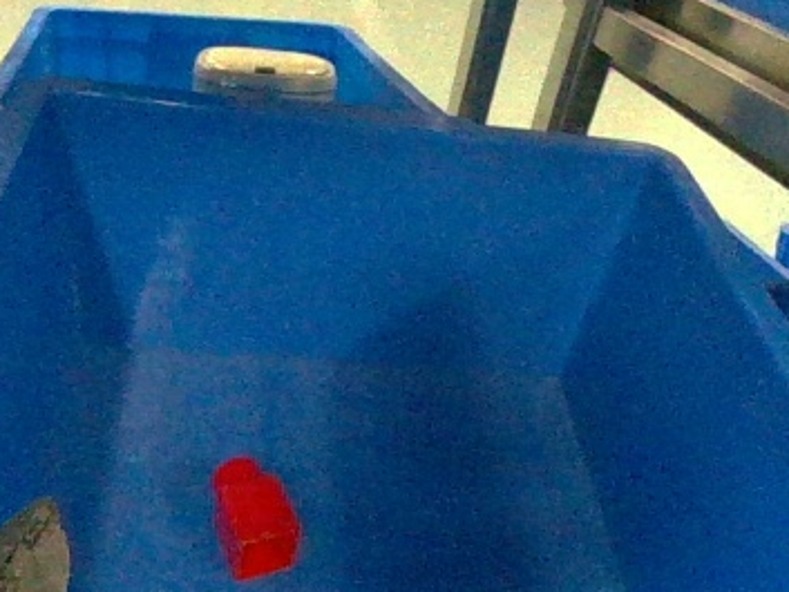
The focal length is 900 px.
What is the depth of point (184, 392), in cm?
55.4
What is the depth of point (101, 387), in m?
0.542
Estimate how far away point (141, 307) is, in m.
0.559
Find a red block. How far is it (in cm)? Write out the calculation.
Position in the image: (255, 519)
Endpoints: (238, 456), (272, 574)
Apparent span = sqrt((272 - 238)^2 + (574 - 456)^2) = 123 px
Physical span: about 6.5 cm
Depth = focal length * physical span / apparent span = 900 * 6.5 / 123 = 47.6 cm
